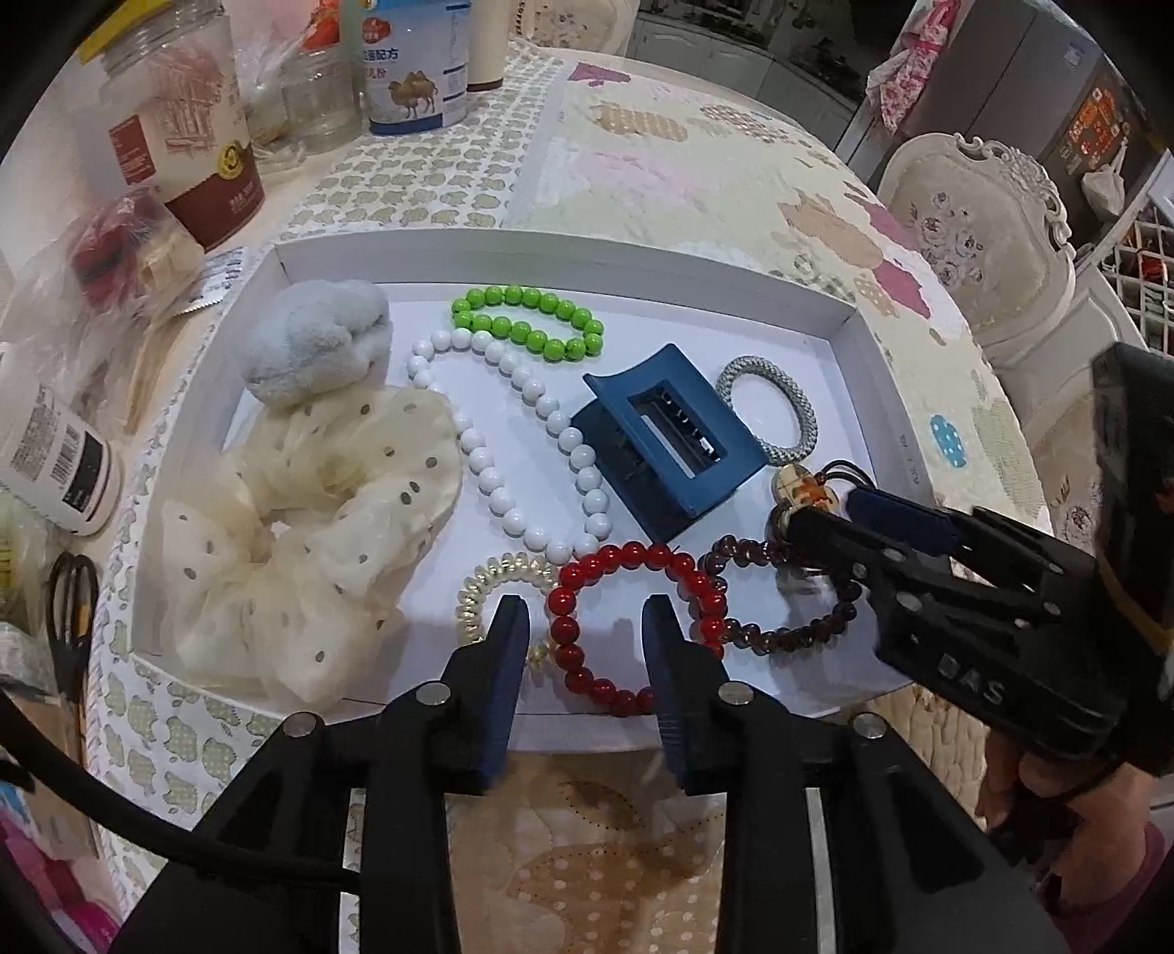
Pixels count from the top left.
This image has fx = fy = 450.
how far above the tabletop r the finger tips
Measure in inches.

approximately 1.3 inches

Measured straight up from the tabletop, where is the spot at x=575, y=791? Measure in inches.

approximately 0.0 inches

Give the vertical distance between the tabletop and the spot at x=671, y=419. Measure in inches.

approximately 0.7 inches

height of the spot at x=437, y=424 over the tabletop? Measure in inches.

approximately 0.7 inches

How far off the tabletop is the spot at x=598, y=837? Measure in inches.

approximately 0.0 inches

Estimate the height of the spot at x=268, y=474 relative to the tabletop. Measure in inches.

approximately 1.3 inches

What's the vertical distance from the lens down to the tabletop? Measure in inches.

approximately 6.5 inches

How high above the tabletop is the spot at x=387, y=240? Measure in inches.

approximately 1.1 inches

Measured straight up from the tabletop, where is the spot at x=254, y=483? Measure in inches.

approximately 1.2 inches

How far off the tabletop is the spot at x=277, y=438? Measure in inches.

approximately 1.4 inches

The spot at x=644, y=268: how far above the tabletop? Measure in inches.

approximately 0.8 inches

